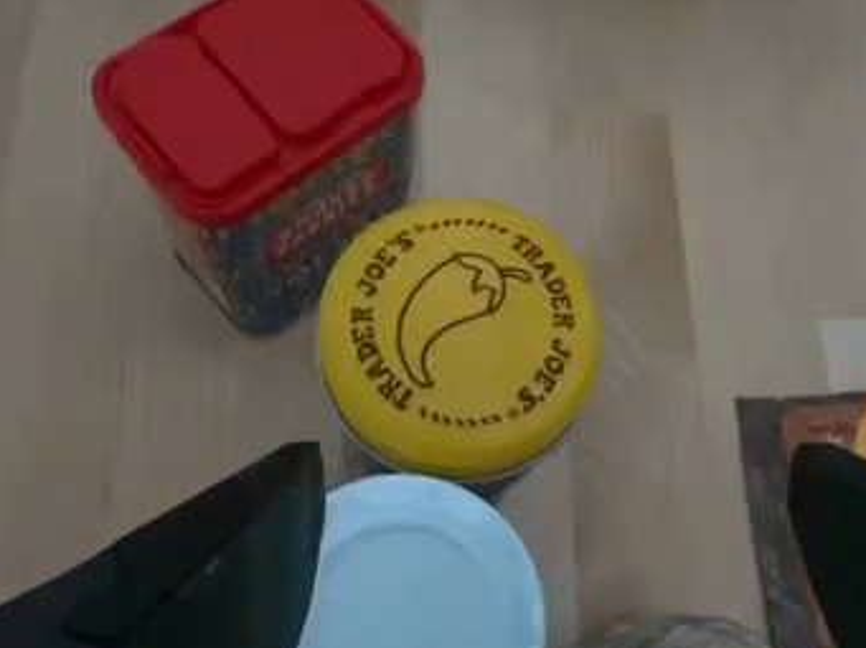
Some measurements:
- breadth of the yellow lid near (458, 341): 48 millimeters.
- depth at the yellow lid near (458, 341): 137 millimeters.
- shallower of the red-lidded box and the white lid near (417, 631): The white lid.
